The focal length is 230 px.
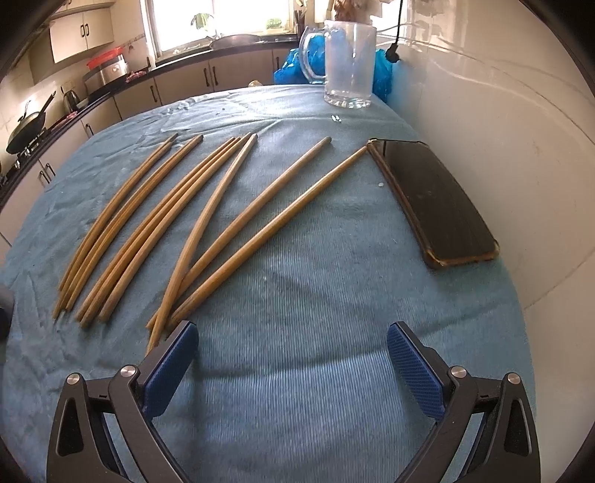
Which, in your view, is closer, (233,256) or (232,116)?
(233,256)

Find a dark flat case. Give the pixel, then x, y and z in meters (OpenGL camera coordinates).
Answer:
(435, 200), at (0.120, 0.047, -0.162)

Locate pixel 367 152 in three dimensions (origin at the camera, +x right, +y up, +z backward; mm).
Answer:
(79, 111, -215)

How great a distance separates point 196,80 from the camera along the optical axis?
38.03 inches

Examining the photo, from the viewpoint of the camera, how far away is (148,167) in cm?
21.3

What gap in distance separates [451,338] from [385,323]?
0.154 ft

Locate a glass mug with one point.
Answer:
(347,60)

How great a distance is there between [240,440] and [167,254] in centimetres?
12.9

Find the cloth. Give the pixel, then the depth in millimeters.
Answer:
[334, 297], 129 millimeters

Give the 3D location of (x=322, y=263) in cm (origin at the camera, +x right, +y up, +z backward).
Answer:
(1.8, -0.4, -14.1)

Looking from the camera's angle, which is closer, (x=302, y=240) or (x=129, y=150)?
(x=302, y=240)

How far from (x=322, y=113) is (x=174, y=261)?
0.275 metres

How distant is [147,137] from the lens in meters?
0.275

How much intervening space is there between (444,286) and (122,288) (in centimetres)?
22.2

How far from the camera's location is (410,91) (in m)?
0.376

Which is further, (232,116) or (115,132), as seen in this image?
(115,132)

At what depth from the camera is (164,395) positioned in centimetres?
6.8

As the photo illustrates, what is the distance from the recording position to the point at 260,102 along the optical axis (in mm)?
314

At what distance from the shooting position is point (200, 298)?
12.6 cm

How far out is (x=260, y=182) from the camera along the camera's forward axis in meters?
0.187
